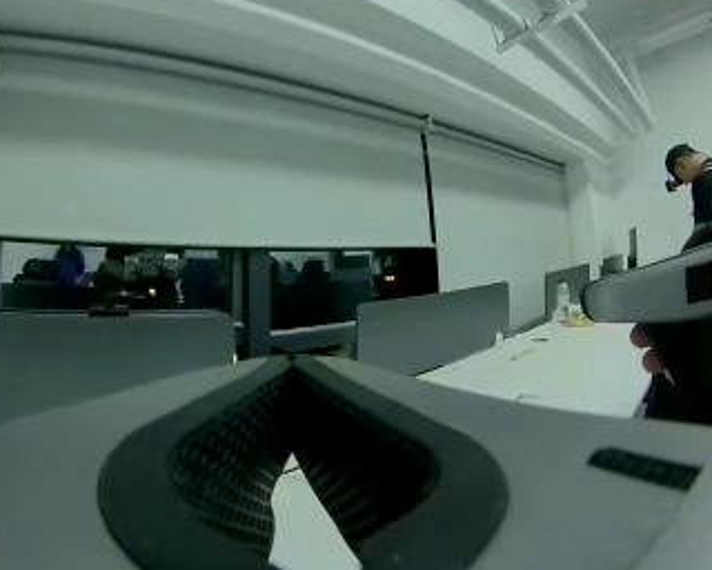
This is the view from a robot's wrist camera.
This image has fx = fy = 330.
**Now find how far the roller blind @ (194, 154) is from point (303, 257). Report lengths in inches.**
approx. 20.4in

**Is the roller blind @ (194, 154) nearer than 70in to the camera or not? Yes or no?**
yes

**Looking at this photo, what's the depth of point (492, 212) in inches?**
approx. 72.5in

